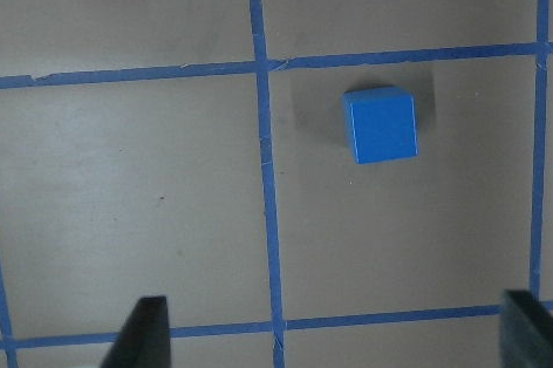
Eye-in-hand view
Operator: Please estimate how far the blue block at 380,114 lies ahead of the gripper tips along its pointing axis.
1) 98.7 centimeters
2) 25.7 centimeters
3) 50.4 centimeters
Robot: 2
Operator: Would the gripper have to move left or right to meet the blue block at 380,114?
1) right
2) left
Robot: 1
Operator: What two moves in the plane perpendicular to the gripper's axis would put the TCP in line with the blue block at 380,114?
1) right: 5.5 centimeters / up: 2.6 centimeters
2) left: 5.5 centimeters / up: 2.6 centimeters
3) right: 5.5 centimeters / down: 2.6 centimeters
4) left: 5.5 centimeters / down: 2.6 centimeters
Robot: 1
